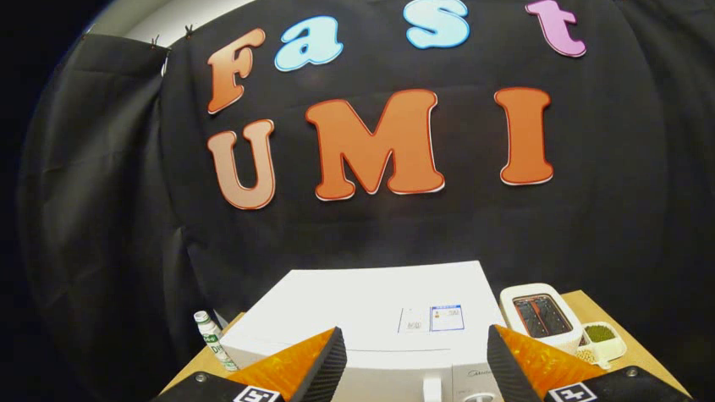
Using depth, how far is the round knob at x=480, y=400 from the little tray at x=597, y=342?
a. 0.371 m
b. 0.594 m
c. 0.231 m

a.

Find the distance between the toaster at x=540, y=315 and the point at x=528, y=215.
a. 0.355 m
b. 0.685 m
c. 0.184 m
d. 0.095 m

a.

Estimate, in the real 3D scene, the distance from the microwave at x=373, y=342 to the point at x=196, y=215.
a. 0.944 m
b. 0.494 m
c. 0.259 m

a.

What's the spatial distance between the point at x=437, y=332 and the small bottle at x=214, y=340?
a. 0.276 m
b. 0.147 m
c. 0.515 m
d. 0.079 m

c.

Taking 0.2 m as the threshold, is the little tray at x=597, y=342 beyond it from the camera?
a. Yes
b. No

a.

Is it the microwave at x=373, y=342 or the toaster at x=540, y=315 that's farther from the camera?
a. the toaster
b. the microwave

a.

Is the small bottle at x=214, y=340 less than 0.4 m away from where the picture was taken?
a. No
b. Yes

a.

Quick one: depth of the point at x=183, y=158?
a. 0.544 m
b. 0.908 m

b.

